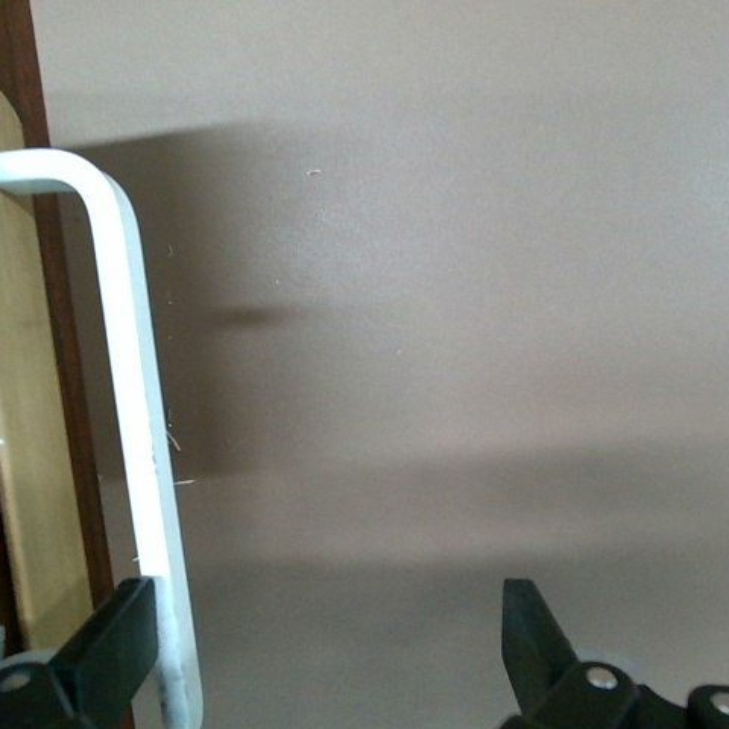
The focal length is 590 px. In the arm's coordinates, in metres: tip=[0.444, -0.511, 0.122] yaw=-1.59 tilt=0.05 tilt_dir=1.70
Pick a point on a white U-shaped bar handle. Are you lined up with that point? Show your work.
White U-shaped bar handle: pixel (20, 170)
Where the gripper would land: (360, 472)
Gap right in the picture ≈ -0.073 m
Gap up in the picture ≈ 0.115 m
Picture right, in the arm's axes = (cos(yaw), sin(yaw)) = (cos(-1.59), sin(-1.59)) = (-0.019, -1.000)
Picture up, in the arm's axes = (-sin(yaw), cos(yaw)) = (1.000, -0.019)
Move = gap right × picture right + gap up × picture up = -0.073 × (-0.019, -1.000) + 0.115 × (1.000, -0.019) = (0.116, 0.071) m
New position = tip + move = (0.444, -0.511) + (0.116, 0.071) = (0.560, -0.440) m
Length of the move = √(0.116² + 0.071²) = 0.136 m
Lined up (within 0.02 m)? 0.136 ≥ 0.02, so no
